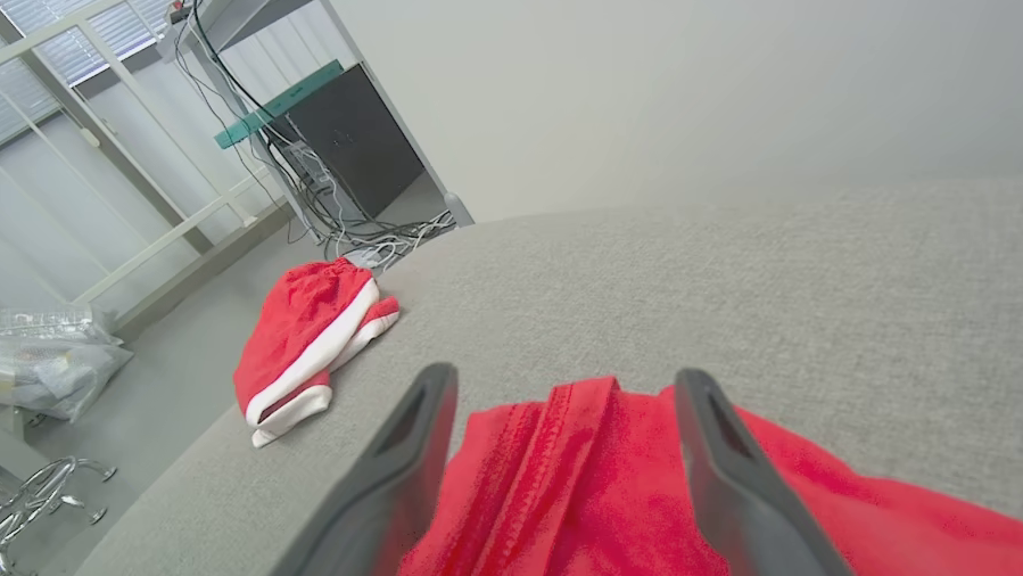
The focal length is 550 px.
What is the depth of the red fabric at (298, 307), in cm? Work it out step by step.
Actual size ≈ 12.9 cm
Opposite edges: (233, 375), (345, 260)
Apparent size = √((345 - 233)² + (375 - 260)²) = 161 px
Distance from the camera = focal length × actual size / apparent size = 550 × 12.9 / 161 = 44.1 cm
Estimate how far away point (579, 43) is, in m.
0.654
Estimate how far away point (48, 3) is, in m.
2.205
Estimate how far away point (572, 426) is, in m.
0.167
